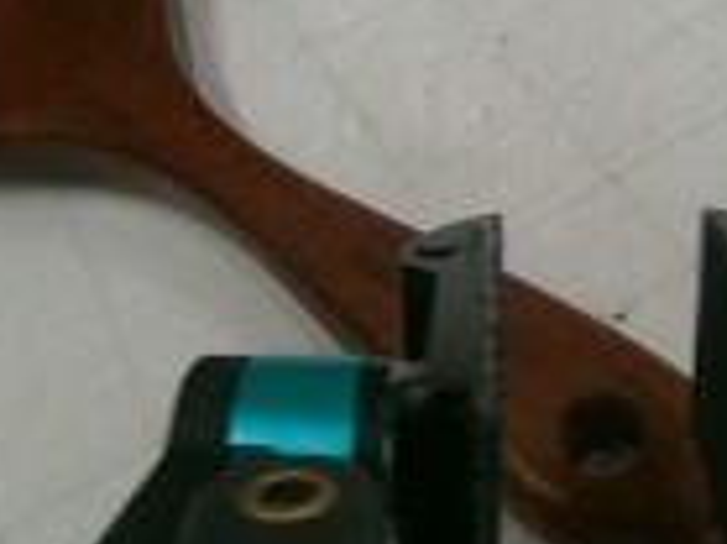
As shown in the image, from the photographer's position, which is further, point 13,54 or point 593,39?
point 13,54

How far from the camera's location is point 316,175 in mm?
176

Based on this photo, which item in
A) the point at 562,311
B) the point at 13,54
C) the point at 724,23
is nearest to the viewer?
the point at 562,311

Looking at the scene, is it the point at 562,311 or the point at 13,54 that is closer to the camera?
the point at 562,311

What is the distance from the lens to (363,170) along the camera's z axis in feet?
0.569

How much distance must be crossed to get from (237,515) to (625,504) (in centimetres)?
5.7

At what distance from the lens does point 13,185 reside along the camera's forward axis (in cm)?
19.7

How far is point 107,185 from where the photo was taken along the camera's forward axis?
0.189 metres

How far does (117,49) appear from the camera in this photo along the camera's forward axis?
194mm

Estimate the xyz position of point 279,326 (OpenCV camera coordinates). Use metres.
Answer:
(-0.011, 0.008, 0.160)

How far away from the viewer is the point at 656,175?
15.5cm

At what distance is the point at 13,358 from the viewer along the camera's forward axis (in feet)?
0.567

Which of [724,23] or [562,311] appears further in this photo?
[724,23]

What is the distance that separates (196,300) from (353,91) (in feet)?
0.143

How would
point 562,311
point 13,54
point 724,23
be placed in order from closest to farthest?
point 562,311
point 724,23
point 13,54

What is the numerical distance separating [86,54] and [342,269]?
7.9 centimetres

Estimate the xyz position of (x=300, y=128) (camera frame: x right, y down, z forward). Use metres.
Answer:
(-0.010, -0.023, 0.184)

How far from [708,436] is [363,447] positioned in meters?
0.034

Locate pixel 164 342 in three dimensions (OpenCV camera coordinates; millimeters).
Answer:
(-28, 10, 165)

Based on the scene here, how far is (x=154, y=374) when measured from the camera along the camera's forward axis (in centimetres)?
16.2

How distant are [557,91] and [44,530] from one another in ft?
0.311

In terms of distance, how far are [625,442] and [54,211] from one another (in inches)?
4.36

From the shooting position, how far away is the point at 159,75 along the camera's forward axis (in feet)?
0.609
